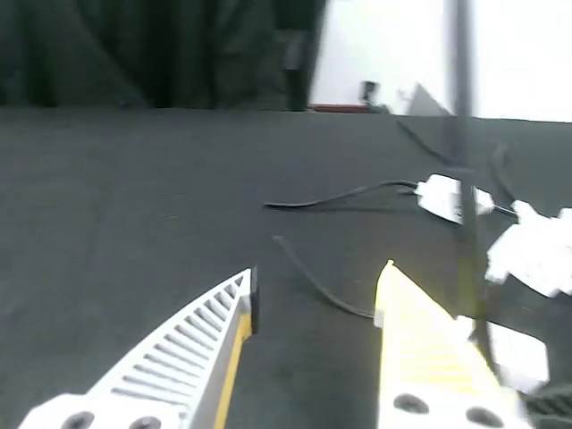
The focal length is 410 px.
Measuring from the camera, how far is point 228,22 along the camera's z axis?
45.1cm

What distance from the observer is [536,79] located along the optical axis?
1019 mm

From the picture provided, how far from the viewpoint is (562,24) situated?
94.0 cm

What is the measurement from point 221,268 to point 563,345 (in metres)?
0.246

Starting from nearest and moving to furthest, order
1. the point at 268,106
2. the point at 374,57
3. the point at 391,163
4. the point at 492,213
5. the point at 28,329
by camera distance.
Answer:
1. the point at 28,329
2. the point at 492,213
3. the point at 391,163
4. the point at 268,106
5. the point at 374,57

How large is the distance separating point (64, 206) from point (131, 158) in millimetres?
79

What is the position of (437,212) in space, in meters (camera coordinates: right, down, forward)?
(0.140, 0.001, 0.355)

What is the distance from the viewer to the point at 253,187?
1.221 feet

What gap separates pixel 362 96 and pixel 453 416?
57.07 inches

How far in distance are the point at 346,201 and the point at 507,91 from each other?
36.47 inches

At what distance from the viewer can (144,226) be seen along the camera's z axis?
0.322m

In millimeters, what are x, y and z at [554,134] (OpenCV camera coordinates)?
(349, -96, 511)

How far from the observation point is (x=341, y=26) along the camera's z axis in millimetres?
1338

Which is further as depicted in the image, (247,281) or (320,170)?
(320,170)

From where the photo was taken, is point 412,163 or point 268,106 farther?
point 268,106

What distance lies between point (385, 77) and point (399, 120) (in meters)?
0.955

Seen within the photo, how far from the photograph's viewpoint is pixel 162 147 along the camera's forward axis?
1.322 ft

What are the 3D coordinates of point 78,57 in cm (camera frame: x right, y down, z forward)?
(-21.3, -16.5, 44.0)

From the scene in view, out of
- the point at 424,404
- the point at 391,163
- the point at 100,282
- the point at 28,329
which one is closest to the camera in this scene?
the point at 424,404

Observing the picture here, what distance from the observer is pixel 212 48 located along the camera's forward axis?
1.520 ft

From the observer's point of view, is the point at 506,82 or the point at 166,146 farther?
the point at 506,82

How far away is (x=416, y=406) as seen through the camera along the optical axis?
7.6 centimetres

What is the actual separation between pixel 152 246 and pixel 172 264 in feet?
0.079
